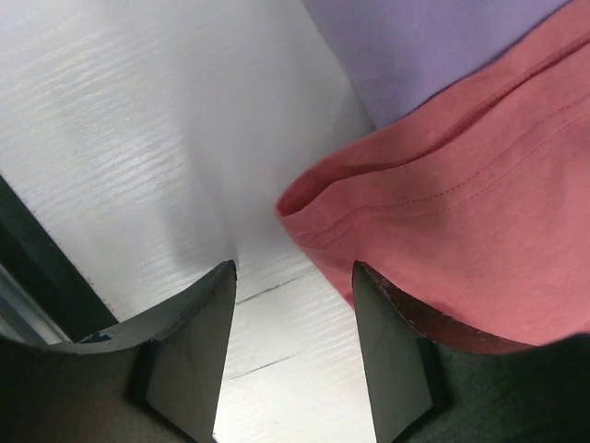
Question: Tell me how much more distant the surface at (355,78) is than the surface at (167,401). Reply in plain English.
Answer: Depth difference is 5.3cm.

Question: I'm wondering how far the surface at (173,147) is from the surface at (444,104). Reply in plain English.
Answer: Roughly 9.6cm.

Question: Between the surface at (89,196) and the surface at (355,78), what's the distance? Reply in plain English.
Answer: Around 10.6cm, point to point.

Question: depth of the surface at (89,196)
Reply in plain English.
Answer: About 13.7cm.

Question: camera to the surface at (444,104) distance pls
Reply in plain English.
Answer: Depth: 12.3cm.

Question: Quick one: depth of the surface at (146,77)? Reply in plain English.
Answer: 12.3cm, roughly.

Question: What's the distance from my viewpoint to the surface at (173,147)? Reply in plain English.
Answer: That's 13.4cm.

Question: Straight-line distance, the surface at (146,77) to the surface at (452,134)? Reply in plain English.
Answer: It comes to 10.7cm.

